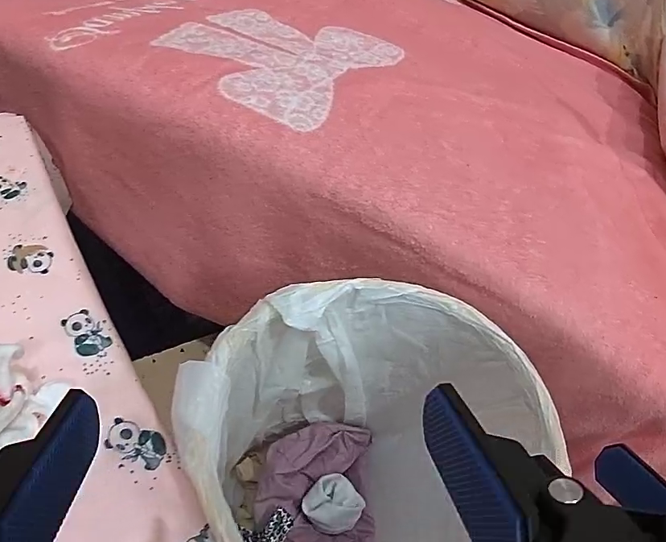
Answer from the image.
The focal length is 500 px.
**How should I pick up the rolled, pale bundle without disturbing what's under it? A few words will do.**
Pinch gently, lift straight up

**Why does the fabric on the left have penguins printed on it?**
The animals printed on that fabric are pandas, not penguins.

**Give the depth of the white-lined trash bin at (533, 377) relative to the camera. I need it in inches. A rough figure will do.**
Around 13 in.

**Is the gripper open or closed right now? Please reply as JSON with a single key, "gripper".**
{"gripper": "open"}

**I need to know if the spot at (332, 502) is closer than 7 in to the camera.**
no

